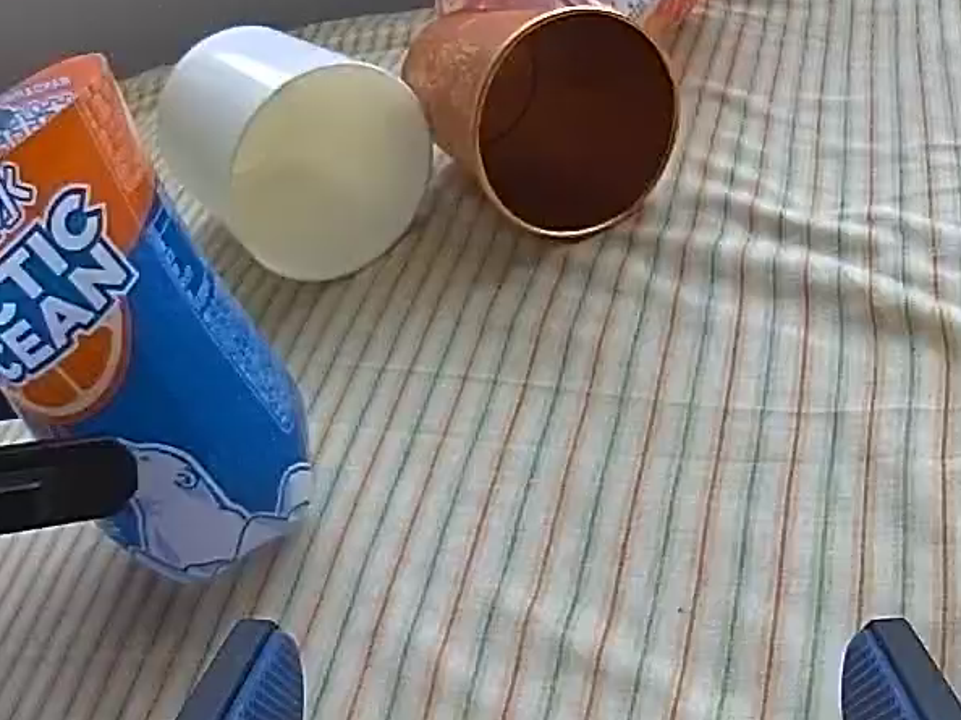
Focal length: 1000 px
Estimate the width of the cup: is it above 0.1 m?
no
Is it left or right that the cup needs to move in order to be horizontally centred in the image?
right
